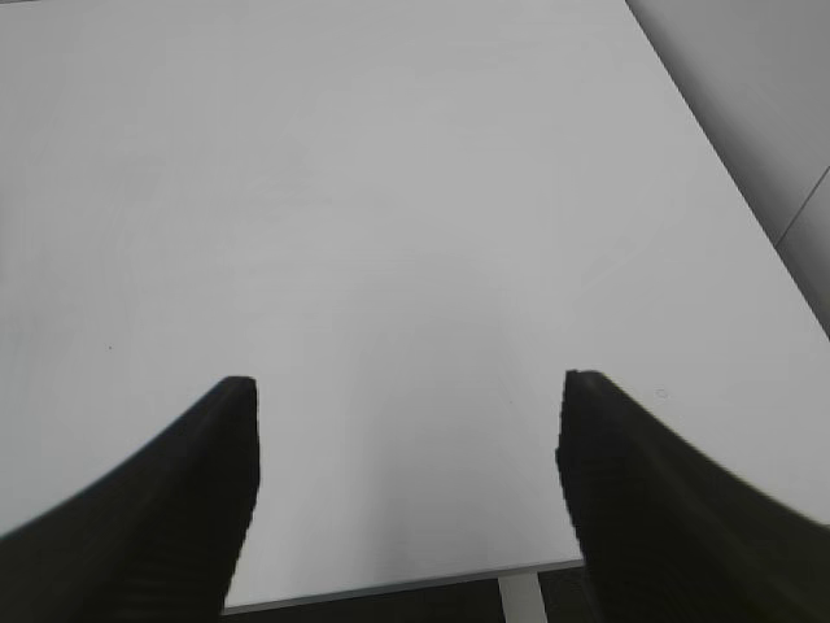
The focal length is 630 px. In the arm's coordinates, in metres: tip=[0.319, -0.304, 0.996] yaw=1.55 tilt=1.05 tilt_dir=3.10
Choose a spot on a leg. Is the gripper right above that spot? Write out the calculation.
Leg: at (521, 600)
Going straight down, the gripper lands at: (387, 621)
Error right in the picture ≈ 0.072 m
Error up in the picture ≈ 0.012 m
Picture right, in the arm's axes = (cos(yaw), sin(yaw)) = (cos(1.55), sin(1.55)) = (0.021, 1.000)
Picture up, in the arm's axes = (-sin(yaw), cos(yaw)) = (-1.000, 0.021)
Move = error right × picture right + error up × picture up = 0.072 × (0.021, 1.000) + 0.012 × (-1.000, 0.021) = (-0.010, 0.072) m
Goal = tip + move = (0.319, -0.304) + (-0.010, 0.072) = (0.309, -0.232) m
Length of the move = √((-0.010)² + 0.072²) = 0.073 m
Lined up (within 0.02 m)? 0.073 ≥ 0.02, so no
